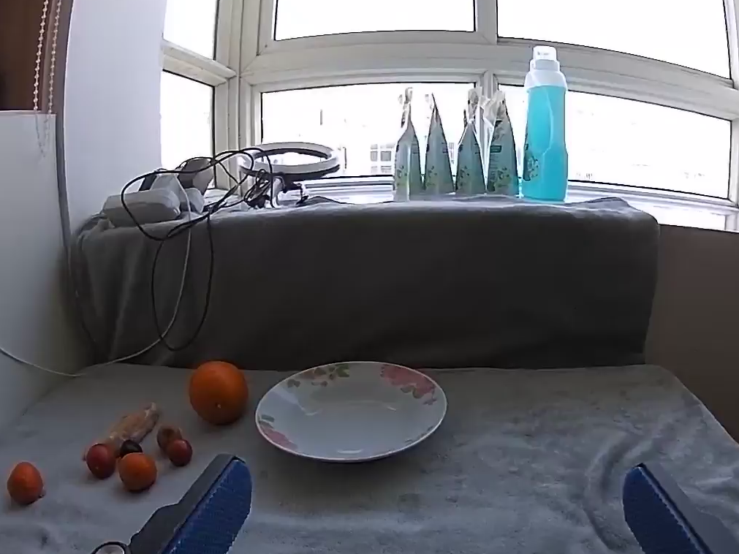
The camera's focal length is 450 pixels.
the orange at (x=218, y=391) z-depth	40.2 cm
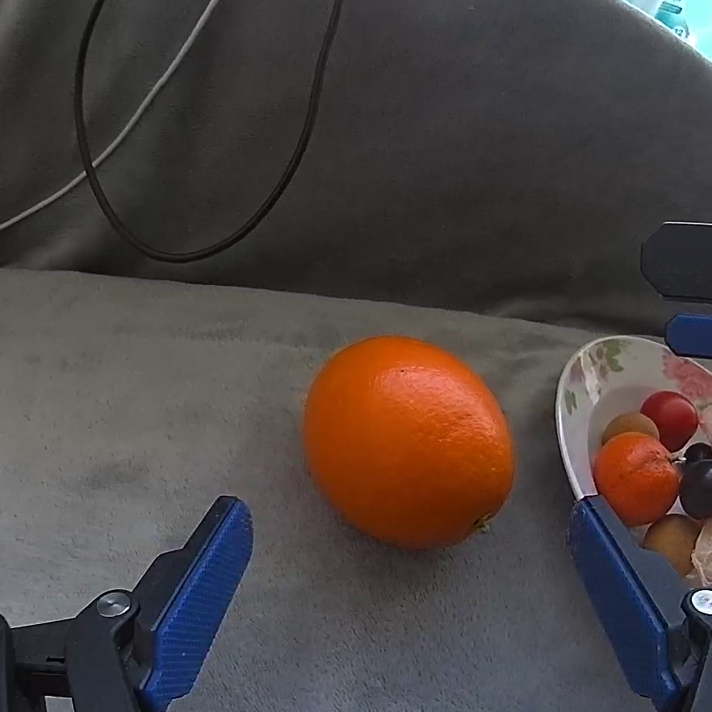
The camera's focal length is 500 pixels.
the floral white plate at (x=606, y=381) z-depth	23.5 cm
